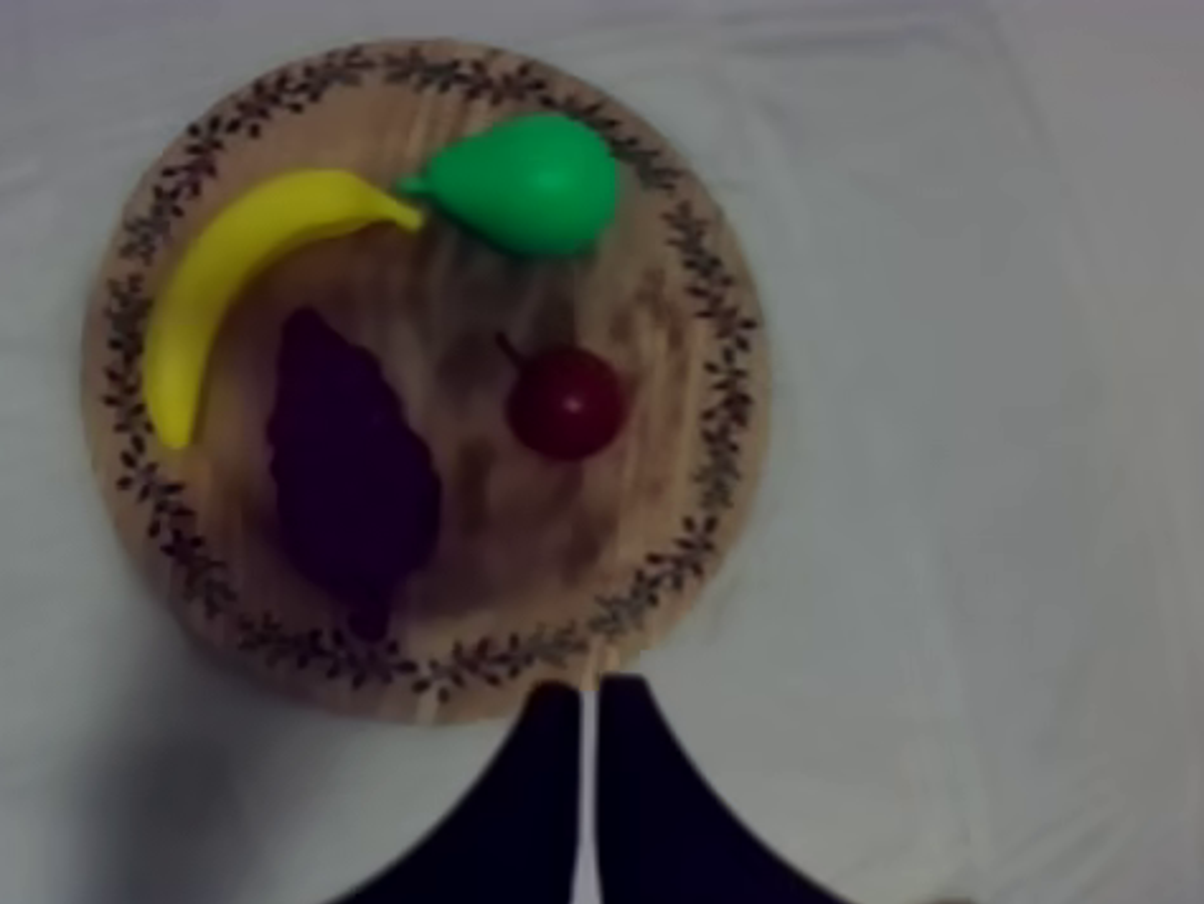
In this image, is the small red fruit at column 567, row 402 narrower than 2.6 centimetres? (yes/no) No.
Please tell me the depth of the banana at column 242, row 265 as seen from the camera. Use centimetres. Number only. 37.3
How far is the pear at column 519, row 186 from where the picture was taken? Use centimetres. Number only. 38.3
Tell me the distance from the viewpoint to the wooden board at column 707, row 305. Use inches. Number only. 17.7
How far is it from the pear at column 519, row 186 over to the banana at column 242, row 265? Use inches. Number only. 4.6
